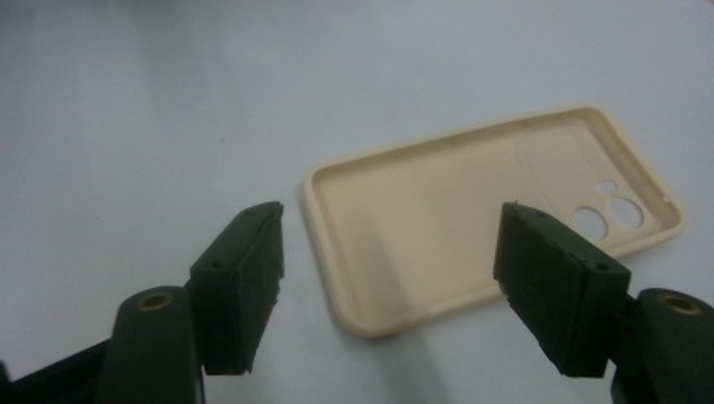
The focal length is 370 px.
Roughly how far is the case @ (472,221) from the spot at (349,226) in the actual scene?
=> Looks like 5.9 centimetres.
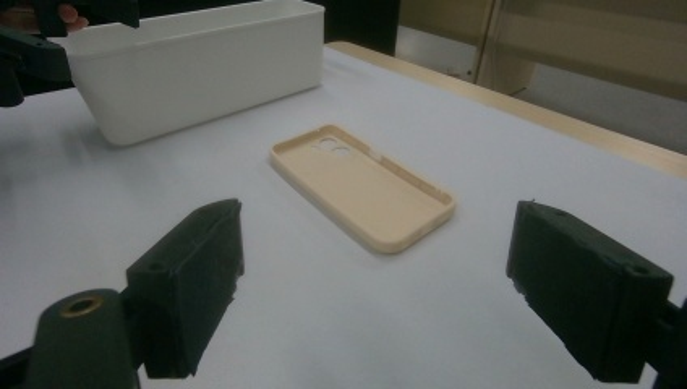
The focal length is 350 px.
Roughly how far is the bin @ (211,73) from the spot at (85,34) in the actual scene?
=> Looks like 12.2 centimetres.
